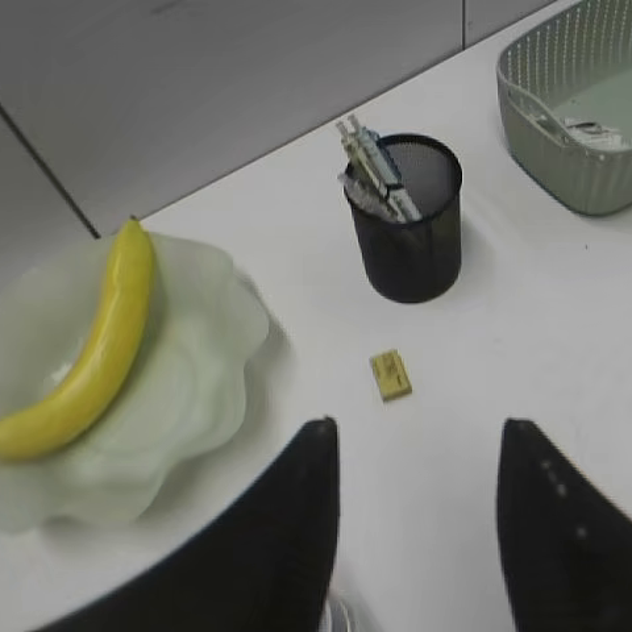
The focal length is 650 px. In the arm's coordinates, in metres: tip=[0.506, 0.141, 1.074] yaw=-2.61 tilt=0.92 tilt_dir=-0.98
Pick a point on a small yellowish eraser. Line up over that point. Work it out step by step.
Small yellowish eraser: pixel (389, 368)
Spot straight below the gripper: (446, 627)
Error right in the picture ≈ -0.037 m
Error up in the picture ≈ 0.161 m
Picture right, in the arm's axes = (cos(yaw), sin(yaw)) = (cos(-2.61), sin(-2.61)) = (-0.862, -0.507)
Picture up, in the arm's axes = (-sin(yaw), cos(yaw)) = (0.507, -0.862)
Move = error right * picture right + error up * picture up = -0.037 * (-0.862, -0.507) + 0.161 * (0.507, -0.862) = (0.114, -0.120) m
Target = tip + move = (0.506, 0.141) + (0.114, -0.120) = (0.620, 0.021) m
Length of the move = sqrt(0.114^2 + (-0.120)^2) = 0.166 m
Lined up to begin with (within 0.02 m)? 0.166 >= 0.02, so no
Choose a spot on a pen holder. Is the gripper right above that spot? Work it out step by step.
Pen holder: pixel (411, 260)
Spot straight below the gripper: (446, 627)
Error right in the picture ≈ -0.018 m
Error up in the picture ≈ 0.223 m
Picture right, in the arm's axes = (cos(yaw), sin(yaw)) = (cos(-2.61), sin(-2.61)) = (-0.862, -0.507)
Picture up, in the arm's axes = (-sin(yaw), cos(yaw)) = (0.507, -0.862)
Move = error right * picture right + error up * picture up = -0.018 * (-0.862, -0.507) + 0.223 * (0.507, -0.862) = (0.129, -0.183) m
Target = tip + move = (0.506, 0.141) + (0.129, -0.183) = (0.635, -0.042) m
Length of the move = sqrt(0.129^2 + (-0.183)^2) = 0.224 m
Lined up (within 0.02 m)? 0.224 >= 0.02, so no
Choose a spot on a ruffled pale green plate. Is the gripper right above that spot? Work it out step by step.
Ruffled pale green plate: pixel (181, 404)
Spot straight below the gripper: (446, 627)
Error right in the picture ≈ -0.187 m
Error up in the picture ≈ 0.141 m
Picture right, in the arm's axes = (cos(yaw), sin(yaw)) = (cos(-2.61), sin(-2.61)) = (-0.862, -0.507)
Picture up, in the arm's axes = (-sin(yaw), cos(yaw)) = (0.507, -0.862)
Move = error right * picture right + error up * picture up = -0.187 * (-0.862, -0.507) + 0.141 * (0.507, -0.862) = (0.233, -0.027) m
Target = tip + move = (0.506, 0.141) + (0.233, -0.027) = (0.739, 0.114) m
Length of the move = sqrt(0.233^2 + (-0.027)^2) = 0.235 m
Lined up (within 0.02 m)? 0.235 >= 0.02, so no
